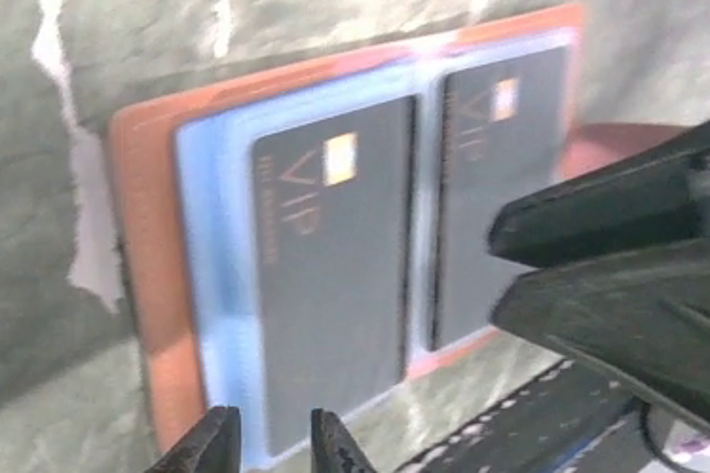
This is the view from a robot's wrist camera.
Looking at this photo, what's the depth of the black credit card at column 333, row 177 in millimetres?

173

From the jaws, how far left or right is the black credit card at column 333, row 177 in millimetres?

right: 5

